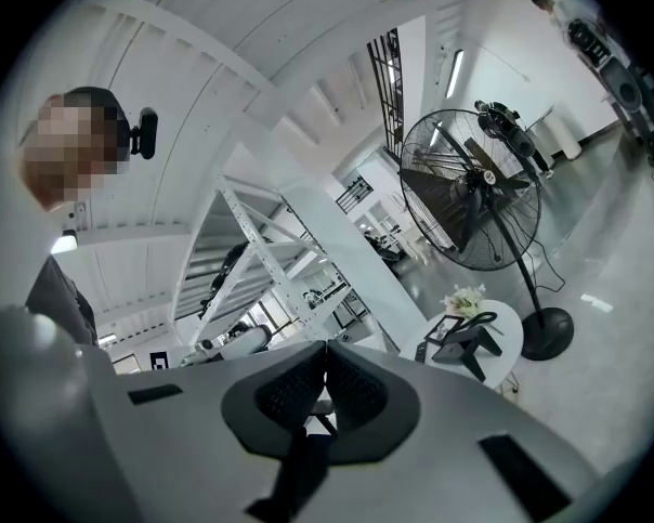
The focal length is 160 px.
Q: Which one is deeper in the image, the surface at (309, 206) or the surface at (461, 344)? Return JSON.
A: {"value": "surface at (309, 206)"}
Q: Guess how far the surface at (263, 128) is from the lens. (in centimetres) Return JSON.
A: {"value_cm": 113.0}
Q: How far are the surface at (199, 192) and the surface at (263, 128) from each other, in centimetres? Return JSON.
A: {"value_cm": 114.3}
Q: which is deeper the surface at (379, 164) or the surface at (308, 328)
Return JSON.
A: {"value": "surface at (379, 164)"}
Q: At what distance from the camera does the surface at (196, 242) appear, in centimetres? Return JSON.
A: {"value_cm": 89.8}
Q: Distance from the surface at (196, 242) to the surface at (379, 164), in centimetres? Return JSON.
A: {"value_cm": 290.6}
